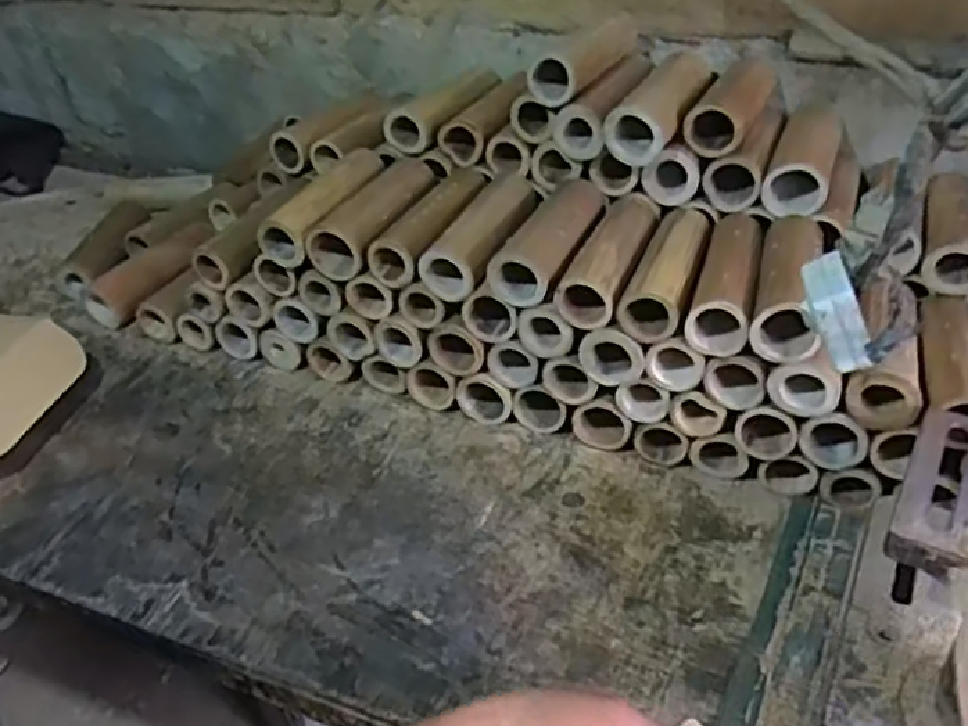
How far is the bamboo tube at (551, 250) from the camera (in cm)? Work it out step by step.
Edges: (585, 179), (504, 302)
True size ~ 14.3 cm
Apparent size = sqrt((585 - 504)**2 + (302 - 179)**2) = 147 px
Focal length ~ 820 px
Depth = focal length * true size / apparent size = 820 * 14.3 / 147 = 79.8 cm
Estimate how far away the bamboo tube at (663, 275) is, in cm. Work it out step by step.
Edges: (701, 211), (635, 339)
True size ~ 13.4 cm
Apparent size = sqrt((701 - 635)**2 + (339 - 211)**2) = 144 px
Depth = focal length * true size / apparent size = 820 * 13.4 / 144 = 76.3 cm
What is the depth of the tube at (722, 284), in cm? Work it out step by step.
Edges: (734, 213), (713, 356)
True size ~ 13.1 cm
Apparent size = sqrt((734 - 713)**2 + (356 - 213)**2) = 145 px
Depth = focal length * true size / apparent size = 820 * 13.1 / 145 = 74.1 cm
